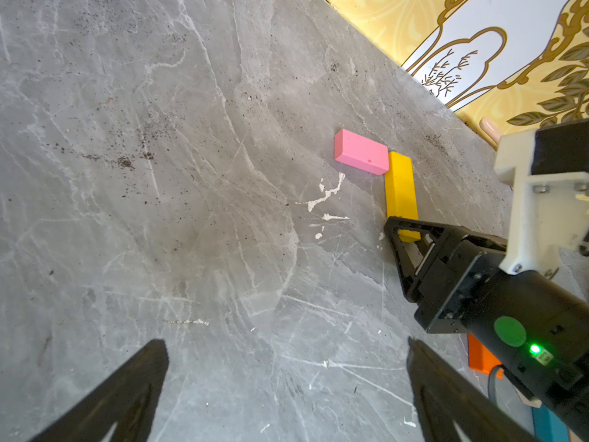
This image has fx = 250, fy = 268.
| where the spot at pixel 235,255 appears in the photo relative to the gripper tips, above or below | above |
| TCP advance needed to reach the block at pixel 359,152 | 18.8cm |
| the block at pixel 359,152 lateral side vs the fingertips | right |
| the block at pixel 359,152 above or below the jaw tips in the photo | above |
